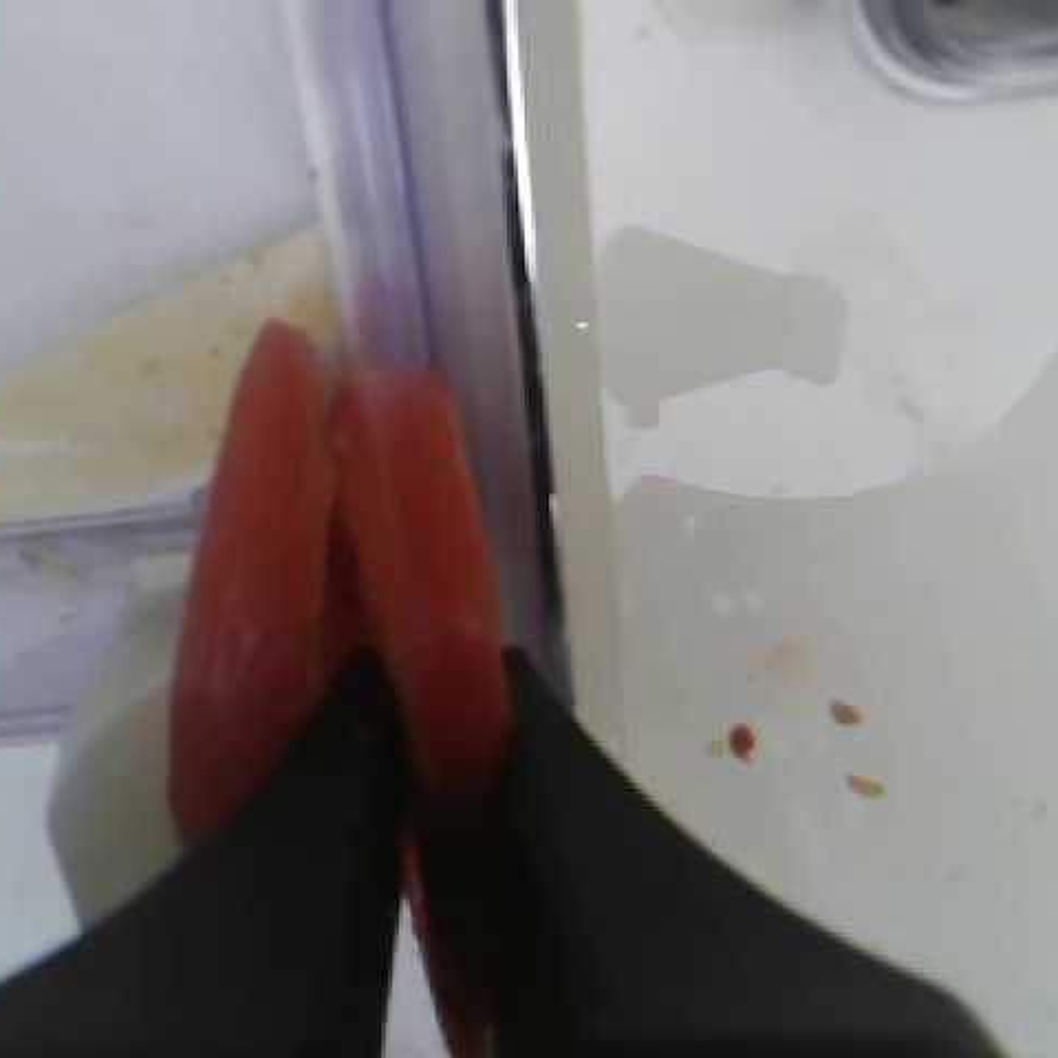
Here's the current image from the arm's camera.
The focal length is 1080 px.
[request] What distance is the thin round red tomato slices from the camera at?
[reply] 9.4 cm
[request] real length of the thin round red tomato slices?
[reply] 4.1 cm
